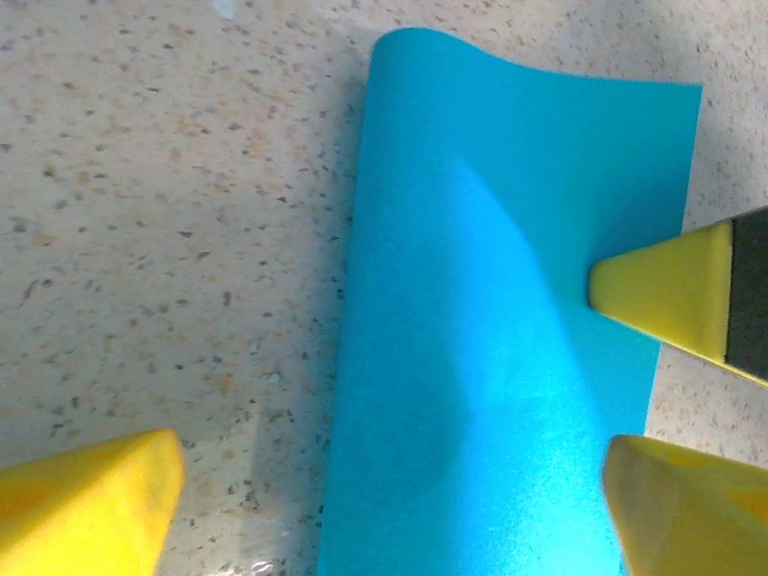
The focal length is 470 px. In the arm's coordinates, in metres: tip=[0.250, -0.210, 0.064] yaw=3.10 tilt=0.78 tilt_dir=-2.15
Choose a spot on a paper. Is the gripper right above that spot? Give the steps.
Paper: pixel (486, 389)
Where the gripper would land: (310, 428)
Error right in the image: about 0.047 m
Error up in the image: about 0.012 m
Image right, in the arm's axes = (cos(yaw), sin(yaw)) = (cos(3.10), sin(3.10)) = (-0.999, 0.042)
Image up, in the arm's axes = (-sin(yaw), cos(yaw)) = (-0.042, -0.999)
Move = error right * image right + error up * image up = 0.047 * (-0.999, 0.042) + 0.012 * (-0.042, -0.999) = (-0.047, -0.010) m
Goal = tip + move = (0.250, -0.210) + (-0.047, -0.010) = (0.203, -0.220) m
Length of the move = sqrt((-0.047)^2 + (-0.010)^2) = 0.048 m
Lined up (within 0.02 m)? 0.048 >= 0.02, so no
